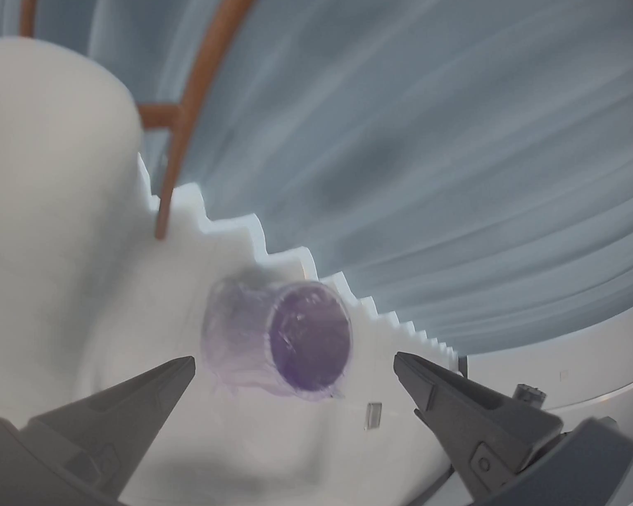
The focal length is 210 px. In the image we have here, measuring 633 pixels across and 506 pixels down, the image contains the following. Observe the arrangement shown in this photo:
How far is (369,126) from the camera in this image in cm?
34.1

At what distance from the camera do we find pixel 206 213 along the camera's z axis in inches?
22.24

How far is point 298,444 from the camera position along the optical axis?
523mm

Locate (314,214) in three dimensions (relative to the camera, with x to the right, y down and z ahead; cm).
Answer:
(-0.4, -8.5, 47.4)

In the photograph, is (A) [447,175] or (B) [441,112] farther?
(A) [447,175]

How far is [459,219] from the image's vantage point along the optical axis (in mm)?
443

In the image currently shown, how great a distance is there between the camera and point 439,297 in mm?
754

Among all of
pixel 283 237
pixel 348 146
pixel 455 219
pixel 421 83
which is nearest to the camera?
pixel 421 83

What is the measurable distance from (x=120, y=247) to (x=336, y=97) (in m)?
0.550

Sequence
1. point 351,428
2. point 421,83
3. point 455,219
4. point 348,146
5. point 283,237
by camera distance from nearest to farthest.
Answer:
point 421,83 → point 348,146 → point 455,219 → point 283,237 → point 351,428

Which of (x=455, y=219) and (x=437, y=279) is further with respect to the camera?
(x=437, y=279)

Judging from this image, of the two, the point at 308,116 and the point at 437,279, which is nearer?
the point at 308,116

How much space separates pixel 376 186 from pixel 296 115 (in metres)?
0.185

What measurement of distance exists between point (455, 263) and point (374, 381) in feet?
1.999

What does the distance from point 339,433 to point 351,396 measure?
0.149 m

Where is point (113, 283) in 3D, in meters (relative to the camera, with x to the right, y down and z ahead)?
(-0.447, 0.070, 0.348)

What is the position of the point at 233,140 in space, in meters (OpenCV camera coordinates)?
(-0.145, -0.205, 0.341)

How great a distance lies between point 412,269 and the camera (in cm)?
67.6

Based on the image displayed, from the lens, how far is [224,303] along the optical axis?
1.771ft

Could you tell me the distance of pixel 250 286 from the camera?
24.42 inches

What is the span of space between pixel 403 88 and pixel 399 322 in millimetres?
1061

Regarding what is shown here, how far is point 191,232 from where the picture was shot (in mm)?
532

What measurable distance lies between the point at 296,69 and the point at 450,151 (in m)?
0.258
